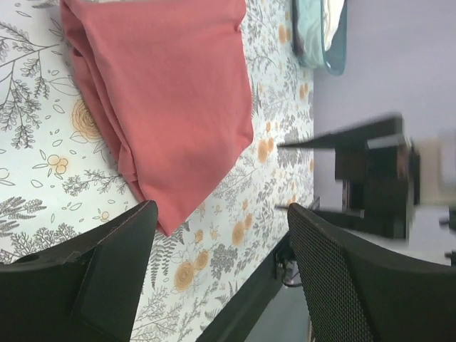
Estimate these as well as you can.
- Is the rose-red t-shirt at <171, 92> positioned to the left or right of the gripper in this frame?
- Left
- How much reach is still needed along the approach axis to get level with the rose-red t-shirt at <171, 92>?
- ~0.175 m
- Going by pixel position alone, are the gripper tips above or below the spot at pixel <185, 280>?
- Above
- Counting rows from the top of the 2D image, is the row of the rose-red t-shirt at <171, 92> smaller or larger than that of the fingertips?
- Smaller
